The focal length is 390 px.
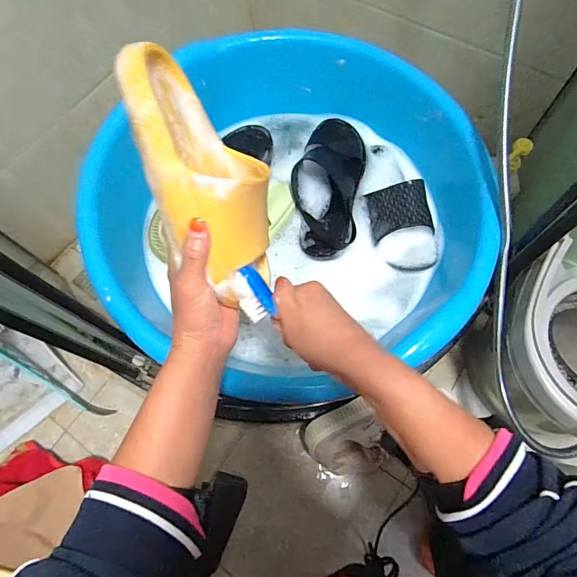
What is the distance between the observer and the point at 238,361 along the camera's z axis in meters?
0.575

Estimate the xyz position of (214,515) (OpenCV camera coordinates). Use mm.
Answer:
(-61, 186, 322)

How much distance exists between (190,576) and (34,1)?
0.814 meters

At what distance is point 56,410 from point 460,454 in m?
0.819

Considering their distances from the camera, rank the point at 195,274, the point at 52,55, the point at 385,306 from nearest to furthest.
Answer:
the point at 195,274 → the point at 385,306 → the point at 52,55

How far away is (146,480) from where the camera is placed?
0.973ft

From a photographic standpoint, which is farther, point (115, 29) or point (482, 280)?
point (115, 29)

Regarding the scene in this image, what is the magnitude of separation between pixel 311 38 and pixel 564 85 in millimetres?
446

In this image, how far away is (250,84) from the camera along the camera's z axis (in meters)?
0.678

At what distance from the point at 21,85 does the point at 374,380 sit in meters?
0.775

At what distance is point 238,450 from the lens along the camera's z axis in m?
0.774

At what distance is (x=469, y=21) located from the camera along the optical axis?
73.2 cm

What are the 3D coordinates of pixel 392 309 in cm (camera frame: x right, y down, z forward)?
(16.1, 3.3, 60.6)

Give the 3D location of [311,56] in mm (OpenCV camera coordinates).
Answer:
(39, -393, 667)

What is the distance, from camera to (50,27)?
0.664 m

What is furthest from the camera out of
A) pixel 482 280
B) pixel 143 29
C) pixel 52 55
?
pixel 143 29

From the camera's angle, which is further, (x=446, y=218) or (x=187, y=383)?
(x=446, y=218)

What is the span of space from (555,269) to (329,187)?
1.254 feet

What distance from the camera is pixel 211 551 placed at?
0.313 metres

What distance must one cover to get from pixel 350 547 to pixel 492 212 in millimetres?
618

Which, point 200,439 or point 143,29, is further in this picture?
point 143,29

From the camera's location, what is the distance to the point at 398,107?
662mm

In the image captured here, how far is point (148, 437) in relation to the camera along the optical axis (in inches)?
12.14
